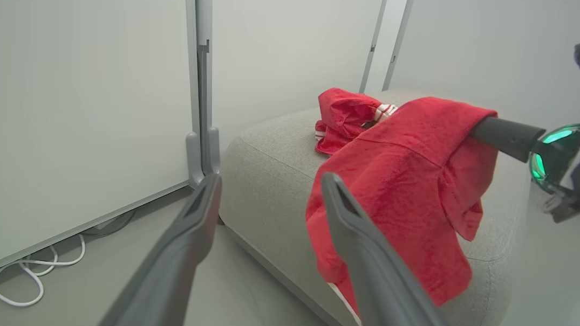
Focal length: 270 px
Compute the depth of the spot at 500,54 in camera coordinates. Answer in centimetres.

Approximately 111.5 cm

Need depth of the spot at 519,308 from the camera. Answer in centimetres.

Approximately 66.0 cm

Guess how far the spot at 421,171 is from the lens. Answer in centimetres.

Approximately 21.3 cm

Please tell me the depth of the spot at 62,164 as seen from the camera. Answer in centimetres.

Approximately 55.3 cm

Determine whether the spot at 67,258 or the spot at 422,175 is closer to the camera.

The spot at 422,175

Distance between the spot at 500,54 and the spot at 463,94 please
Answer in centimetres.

Approximately 21.2 cm

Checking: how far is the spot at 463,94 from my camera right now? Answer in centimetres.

Approximately 126.3 cm

